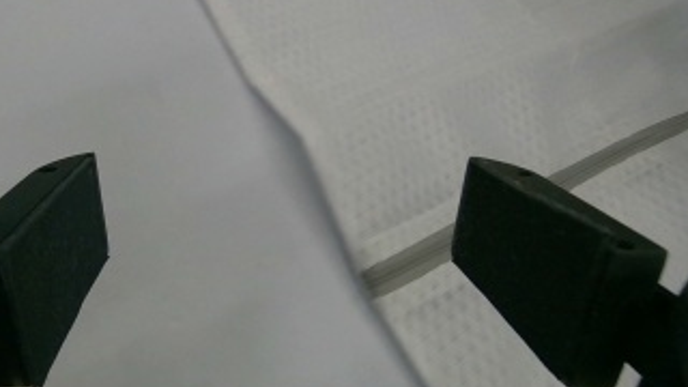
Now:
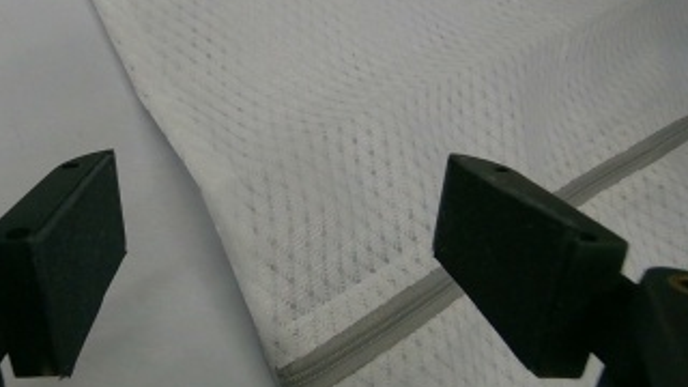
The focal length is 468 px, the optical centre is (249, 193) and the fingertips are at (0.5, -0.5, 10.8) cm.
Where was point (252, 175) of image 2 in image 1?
[338, 134]
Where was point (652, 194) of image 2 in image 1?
[652, 171]
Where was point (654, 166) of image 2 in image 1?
[653, 149]
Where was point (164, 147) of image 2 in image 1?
[269, 113]
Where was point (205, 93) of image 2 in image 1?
[295, 79]
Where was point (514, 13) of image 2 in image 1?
[531, 31]
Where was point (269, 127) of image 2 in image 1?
[346, 103]
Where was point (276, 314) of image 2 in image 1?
[361, 230]
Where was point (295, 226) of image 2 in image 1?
[373, 169]
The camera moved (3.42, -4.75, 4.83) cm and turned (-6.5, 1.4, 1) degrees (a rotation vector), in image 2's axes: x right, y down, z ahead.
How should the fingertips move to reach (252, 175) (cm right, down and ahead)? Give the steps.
Same point in image 1: (338, 134)
Lens distortion: small
With the camera's turn undone = (338, 134) rotated by (6.5, -1.4, -1) degrees = (326, 78)
Shift in y = 78 - 175 = -97 px
Pixels from centre = 78 - 193 = -115 px
Depth = (focal length * move down - pixels from centre * move ahead) / shift = (468 * (-4.75) - (-115) * 4.83) / (-97) = (-2223 - (-555.45)) / (-97) = -1667.55 / (-97) = 17.2 cm
Right of the camera = (x - centre x) * depth / focal length = (252 - 249) * 17.2 / 468 = 0.1 cm
Down from the camera = (y - centre y) * depth / focal length = (175 - 193) * 17.2 / 468 = -0.7 cm
From the fingertips = (right, down, depth) - fingertips = (0.1, -0.7, 17.2) - (0.5, -0.5, 10.8) = (-0.4, -0.2, 6.4) cm
Between the fingers? no
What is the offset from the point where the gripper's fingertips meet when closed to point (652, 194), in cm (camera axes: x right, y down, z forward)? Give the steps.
Same point in image 1: (652, 171)
Lens distortion: small
With the camera's turn undone = (652, 171) rotated by (6.5, -1.4, -1) degrees = (636, 111)
Shift in y = 111 - 194 = -83 px
Pixels from centre = 111 - 193 = -82 px
Depth = (focal length * move down - pixels from centre * move ahead) / shift = (468 * (-4.75) - (-82) * 4.83) / (-83) = (-2223 - (-396.06)) / (-83) = -1826.94 / (-83) = 22.0 cm
Right of the camera ≈ 19.2 cm
Down from the camera ≈ 0.0 cm
From the fingertips = (right, down, depth) - fingertips = (19.2, 0.0, 22.0) - (0.5, -0.5, 10.8) = (18.7, 0.5, 11.2) cm
Between the fingers? no
